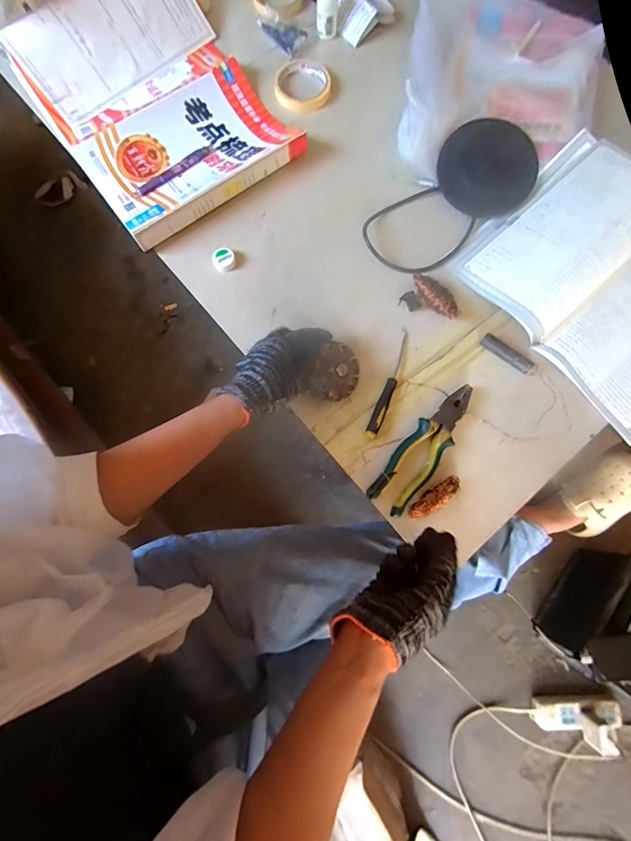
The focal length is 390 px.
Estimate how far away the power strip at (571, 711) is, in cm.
80.9
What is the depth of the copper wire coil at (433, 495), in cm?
48.7
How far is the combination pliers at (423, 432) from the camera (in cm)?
50.0
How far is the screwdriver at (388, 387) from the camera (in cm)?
52.2
